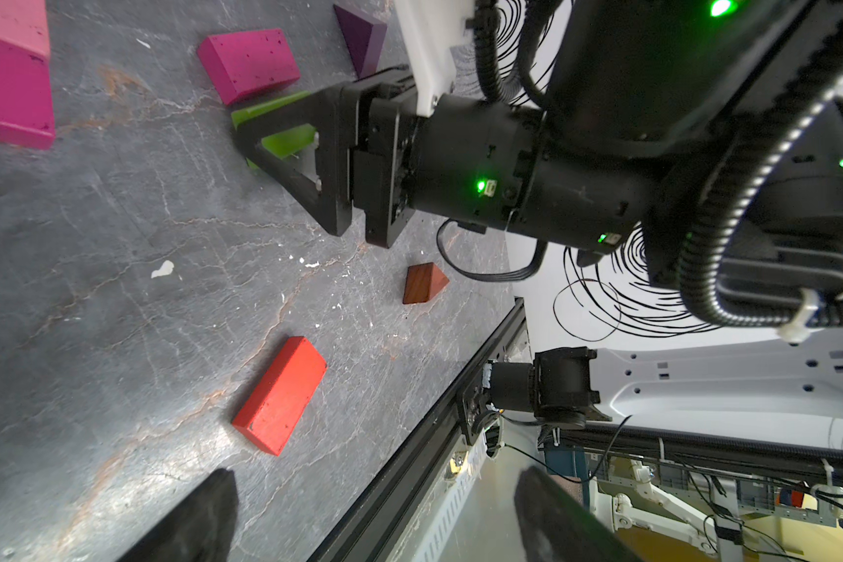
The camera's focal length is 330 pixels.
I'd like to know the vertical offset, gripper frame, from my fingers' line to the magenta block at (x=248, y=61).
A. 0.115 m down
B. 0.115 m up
B
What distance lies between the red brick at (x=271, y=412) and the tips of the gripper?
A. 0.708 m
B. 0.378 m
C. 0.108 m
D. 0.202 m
C
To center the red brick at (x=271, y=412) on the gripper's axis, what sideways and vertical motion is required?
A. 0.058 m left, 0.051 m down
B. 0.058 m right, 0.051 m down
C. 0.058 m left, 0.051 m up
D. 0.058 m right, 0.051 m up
A
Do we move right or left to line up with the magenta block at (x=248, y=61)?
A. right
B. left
B
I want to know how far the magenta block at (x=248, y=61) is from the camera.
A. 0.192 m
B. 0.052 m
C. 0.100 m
A
